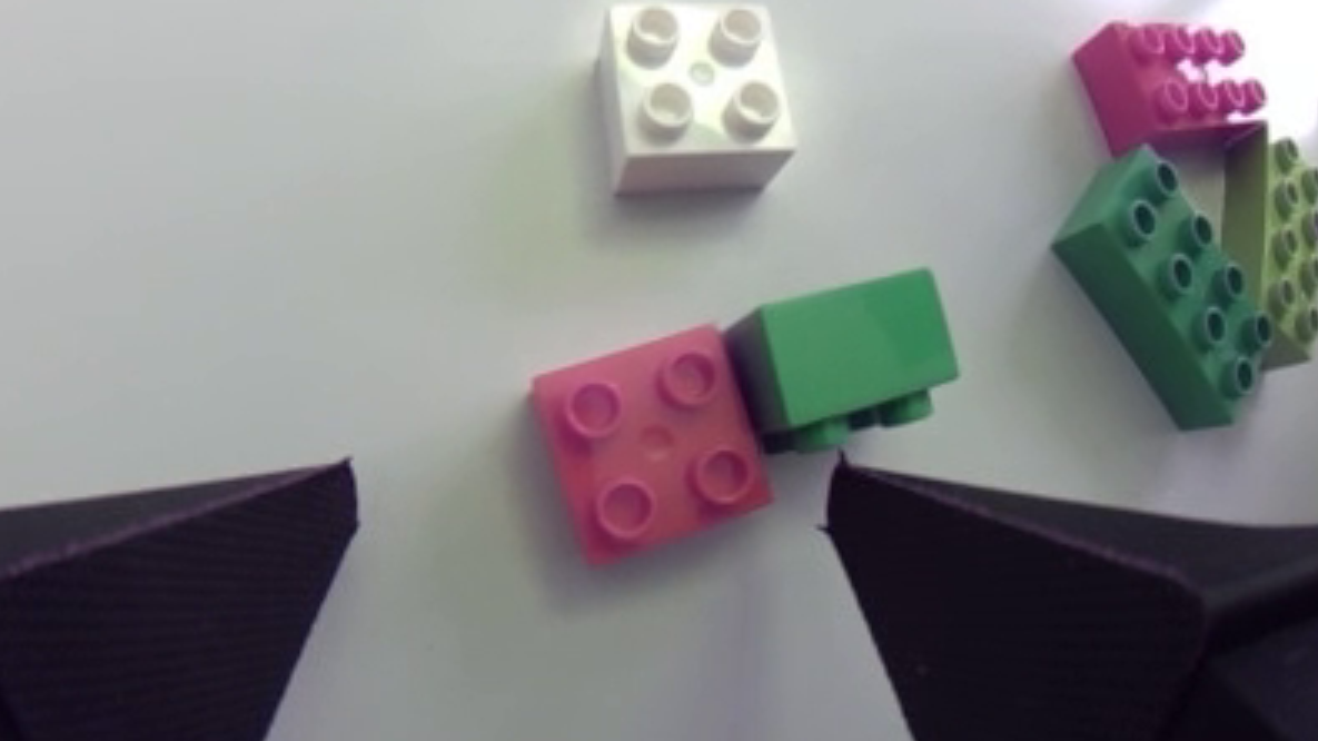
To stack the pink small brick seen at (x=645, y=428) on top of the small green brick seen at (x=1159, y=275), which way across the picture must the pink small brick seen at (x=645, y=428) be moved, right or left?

Right

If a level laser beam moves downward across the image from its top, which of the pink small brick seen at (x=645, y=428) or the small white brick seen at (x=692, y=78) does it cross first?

The small white brick

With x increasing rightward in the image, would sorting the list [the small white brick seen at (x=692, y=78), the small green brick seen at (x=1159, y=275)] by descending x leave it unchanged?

No

